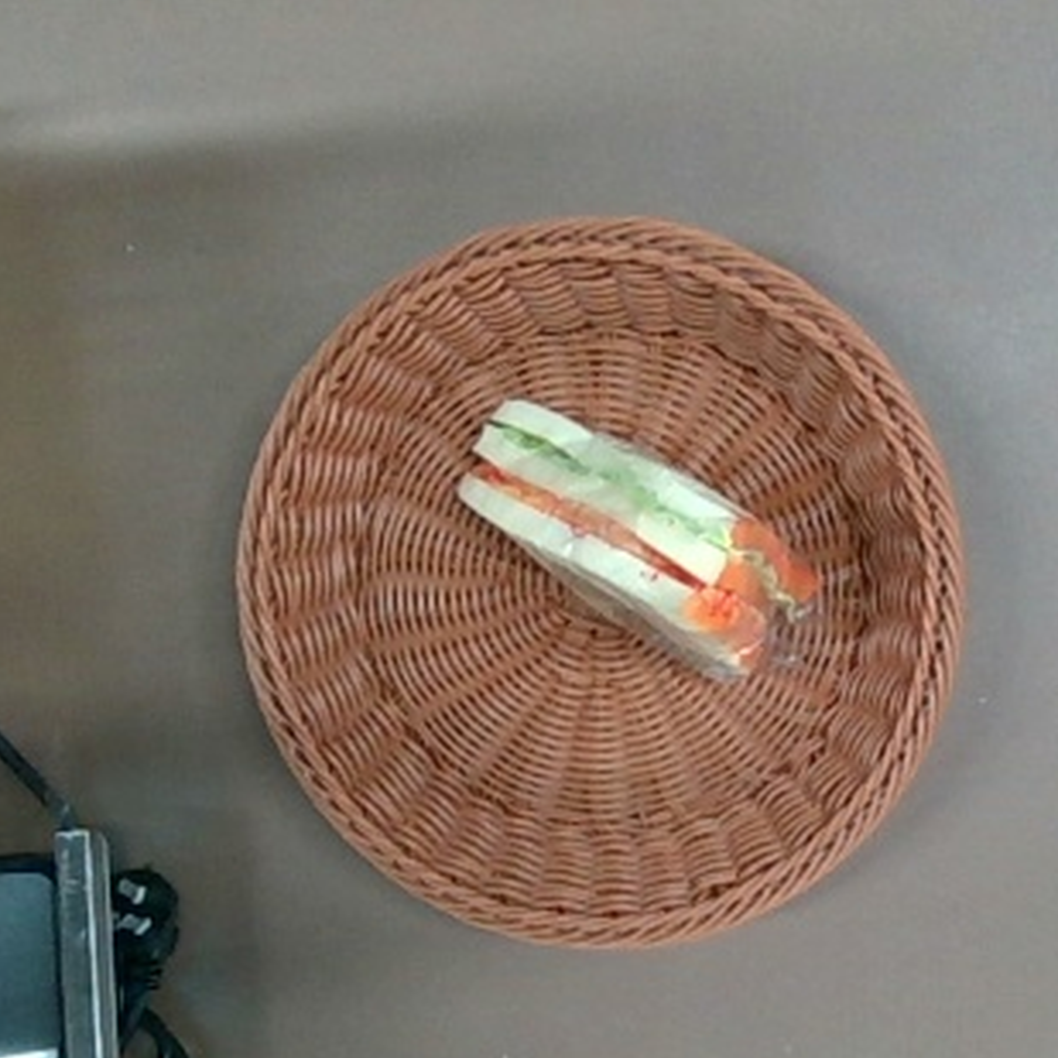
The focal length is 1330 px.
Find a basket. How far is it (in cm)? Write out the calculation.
Pixel: (573, 792)
Opposite edges: (599, 220), (599, 946)
Size in pixels = 946 - 220 = 726 px
Physical size ≈ 29.4 cm
Distance from the camera = focal length × physical size / size in pixels = 1330 × 29.4 / 726 = 53.9 cm
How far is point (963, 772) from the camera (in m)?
0.605
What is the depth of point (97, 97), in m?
0.557
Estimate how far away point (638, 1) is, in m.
0.544
